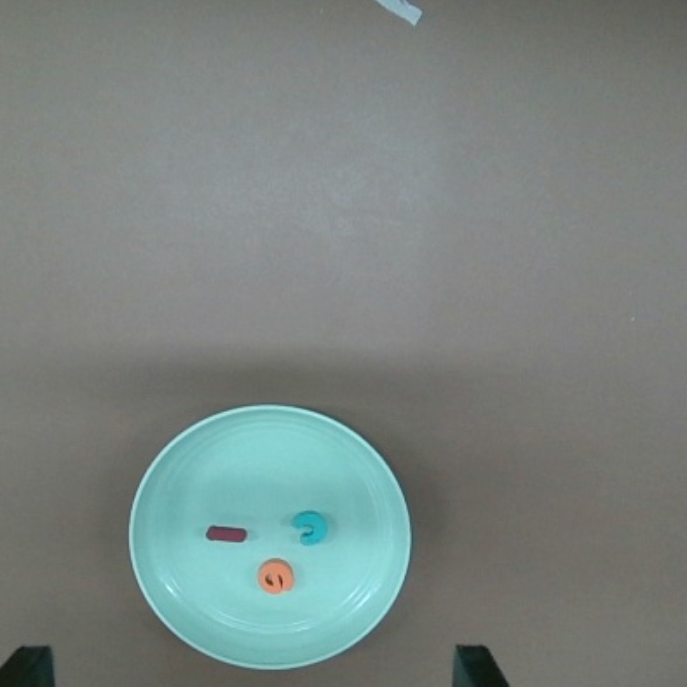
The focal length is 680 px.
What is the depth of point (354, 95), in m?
0.440
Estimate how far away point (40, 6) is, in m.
0.431
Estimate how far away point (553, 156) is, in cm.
44.7
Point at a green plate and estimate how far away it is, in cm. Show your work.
Position in the image: (248, 468)
Edges: (147, 598), (393, 475)
Span in the image = √((393 − 147)² + (598 − 475)²) = 275 px
Real span ≈ 19.7 cm
Distance from the camera = focal length × real span ÷ span in the image = 680 × 19.7 ÷ 275 = 48.7 cm
